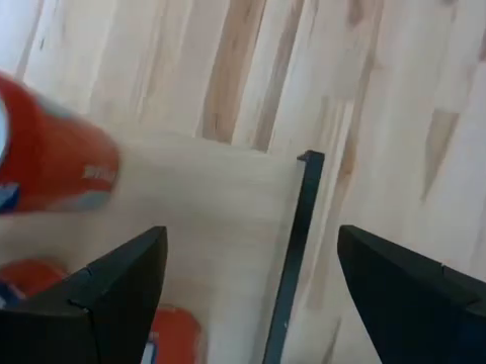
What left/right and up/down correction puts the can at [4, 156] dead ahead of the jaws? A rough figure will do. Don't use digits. Left: ninety-four millimetres, then up: twenty-three millimetres
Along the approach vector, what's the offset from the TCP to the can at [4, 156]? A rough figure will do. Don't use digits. Twenty-three millimetres
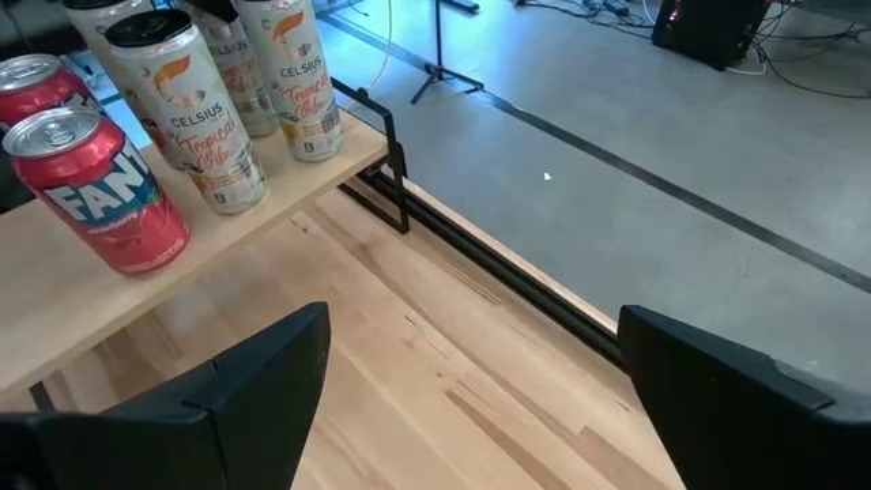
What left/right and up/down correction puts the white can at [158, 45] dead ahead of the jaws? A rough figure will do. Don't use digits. Left: one hundred ninety-six millimetres, then up: seventy-seven millimetres
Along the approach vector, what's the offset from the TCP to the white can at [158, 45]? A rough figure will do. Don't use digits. Two hundred twelve millimetres
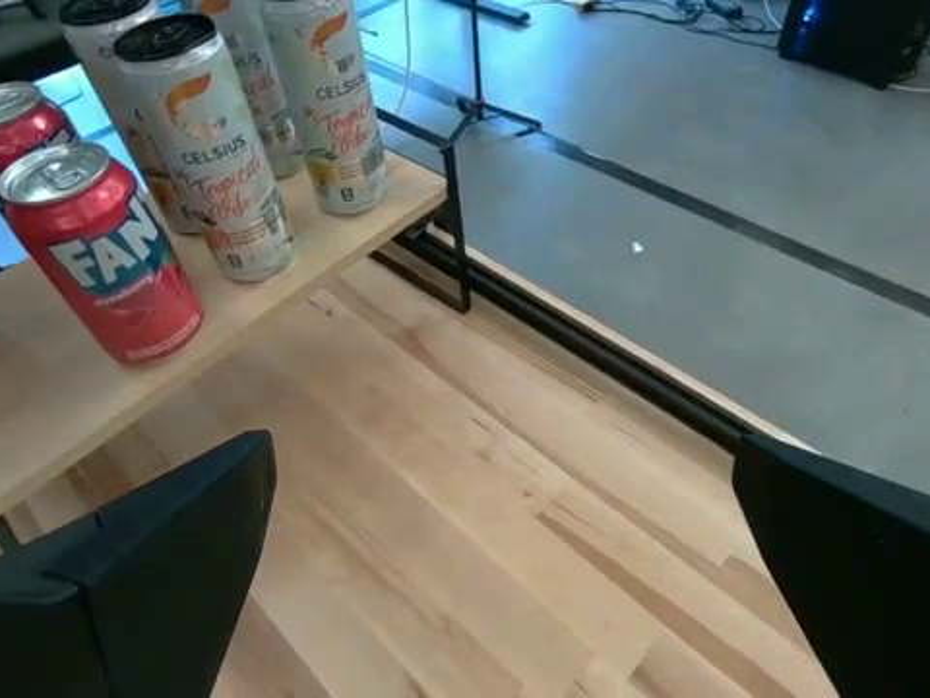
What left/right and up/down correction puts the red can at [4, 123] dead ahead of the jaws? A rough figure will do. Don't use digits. Left: two hundred seventy-four millimetres, then up: fifty-two millimetres
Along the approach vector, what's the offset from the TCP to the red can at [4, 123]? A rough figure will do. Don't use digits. Two hundred eighty-three millimetres
